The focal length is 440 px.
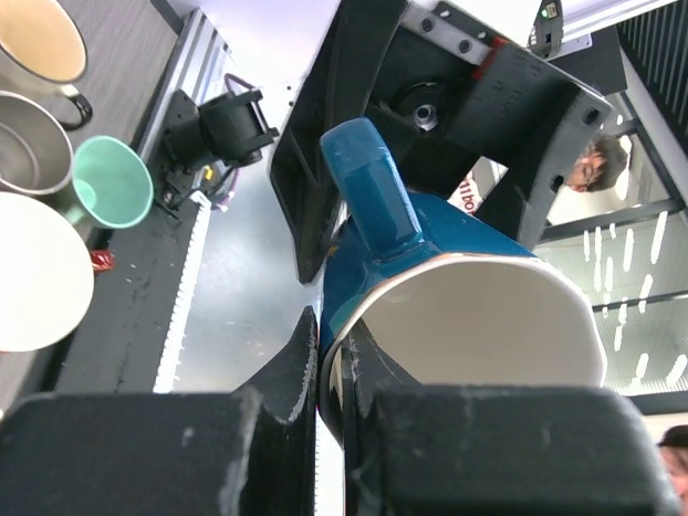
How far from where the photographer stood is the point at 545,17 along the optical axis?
0.264 m

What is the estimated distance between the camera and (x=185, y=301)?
54.7 cm

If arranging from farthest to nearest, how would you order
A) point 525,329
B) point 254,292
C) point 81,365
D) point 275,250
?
1. point 275,250
2. point 254,292
3. point 81,365
4. point 525,329

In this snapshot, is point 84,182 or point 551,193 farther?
point 84,182

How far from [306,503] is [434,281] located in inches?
3.95

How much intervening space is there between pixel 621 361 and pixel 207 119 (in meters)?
4.529

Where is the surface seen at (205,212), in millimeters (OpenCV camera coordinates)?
(-200, -65, 625)

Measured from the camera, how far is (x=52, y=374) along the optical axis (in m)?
0.387

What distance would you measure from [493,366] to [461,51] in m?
0.134

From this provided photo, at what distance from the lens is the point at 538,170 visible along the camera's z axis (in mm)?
196

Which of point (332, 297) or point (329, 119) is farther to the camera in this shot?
point (329, 119)

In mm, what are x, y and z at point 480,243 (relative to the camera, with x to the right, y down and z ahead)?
(37, -4, 119)

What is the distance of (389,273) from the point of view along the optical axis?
10.7 centimetres

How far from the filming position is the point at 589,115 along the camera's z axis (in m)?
0.197

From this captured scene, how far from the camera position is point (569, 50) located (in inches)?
34.38

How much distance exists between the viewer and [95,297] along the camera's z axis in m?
0.435

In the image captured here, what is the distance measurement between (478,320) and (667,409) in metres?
4.690

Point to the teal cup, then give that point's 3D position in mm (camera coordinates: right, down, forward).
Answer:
[112, 180], at (-245, -82, 454)
